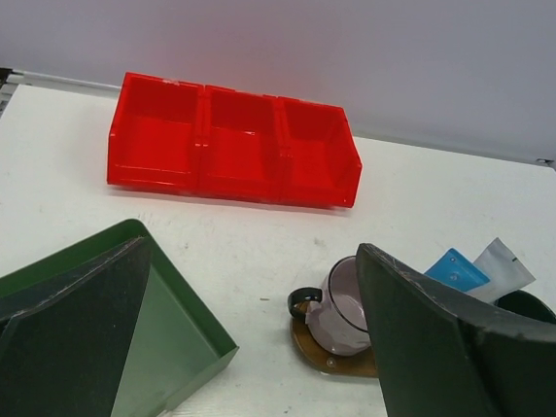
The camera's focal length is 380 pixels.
> I want to know how far the surface at (442,193) is from the camera.
Options: 725 mm | 1234 mm
725 mm
> The surface at (272,141): how much farther than the surface at (468,401)?
Options: 249 mm | 525 mm | 1110 mm
525 mm
> Looking at this photo, what's the depth of the surface at (318,239)?
Options: 879 mm | 1341 mm | 577 mm | 378 mm
577 mm
> the depth at the surface at (278,111)?
Options: 366 mm | 615 mm
615 mm
> What is the depth value of the surface at (158,5)?
Options: 561 mm | 796 mm
561 mm
> Distance of the surface at (157,202) from the lens?
Options: 249 mm | 539 mm | 53 mm | 115 mm
539 mm
